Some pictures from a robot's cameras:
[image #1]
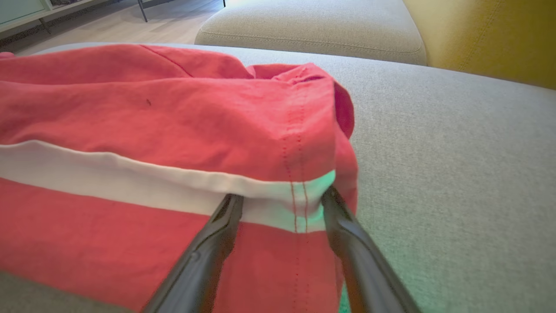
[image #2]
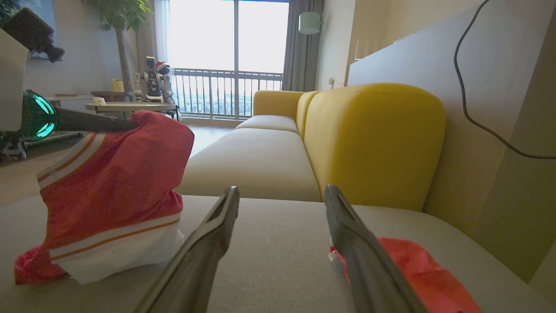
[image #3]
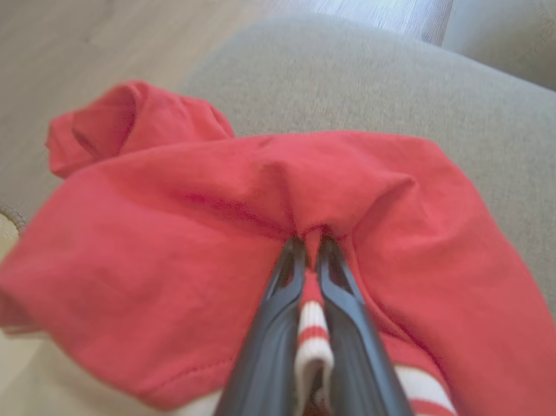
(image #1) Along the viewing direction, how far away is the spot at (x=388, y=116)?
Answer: About 198 mm.
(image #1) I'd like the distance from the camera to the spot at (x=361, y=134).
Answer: About 181 mm.
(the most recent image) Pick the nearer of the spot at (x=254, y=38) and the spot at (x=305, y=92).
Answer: The spot at (x=305, y=92).
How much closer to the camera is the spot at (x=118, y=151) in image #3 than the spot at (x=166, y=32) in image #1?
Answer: 1478 mm.
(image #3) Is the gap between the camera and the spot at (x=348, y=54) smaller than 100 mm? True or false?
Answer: False.
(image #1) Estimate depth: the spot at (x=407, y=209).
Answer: About 136 mm.
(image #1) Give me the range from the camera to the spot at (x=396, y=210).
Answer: About 135 mm.
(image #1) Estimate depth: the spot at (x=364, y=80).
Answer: About 245 mm.
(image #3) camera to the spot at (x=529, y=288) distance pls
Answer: About 99 mm.
